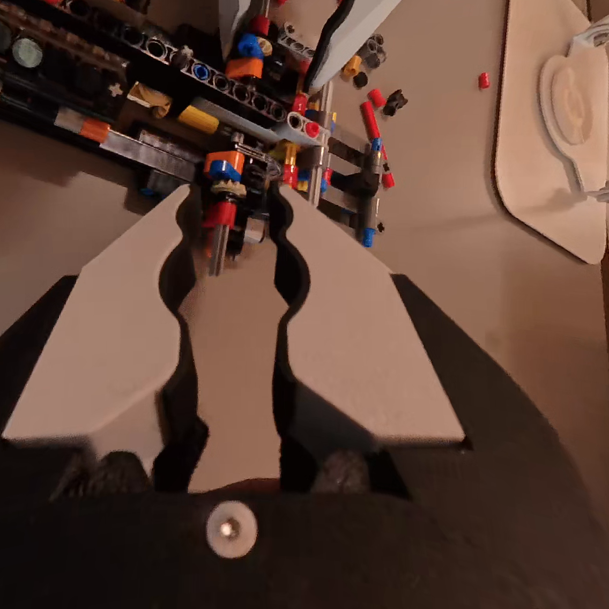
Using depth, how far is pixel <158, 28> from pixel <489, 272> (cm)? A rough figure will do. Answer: about 25 cm
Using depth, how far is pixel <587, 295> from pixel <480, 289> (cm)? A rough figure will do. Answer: about 15 cm
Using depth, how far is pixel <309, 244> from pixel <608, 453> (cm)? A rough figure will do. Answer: about 40 cm
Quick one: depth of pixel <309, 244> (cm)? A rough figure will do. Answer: about 10 cm
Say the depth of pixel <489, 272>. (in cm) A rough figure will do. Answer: about 30 cm
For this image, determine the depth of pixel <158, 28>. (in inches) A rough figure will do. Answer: about 5 in
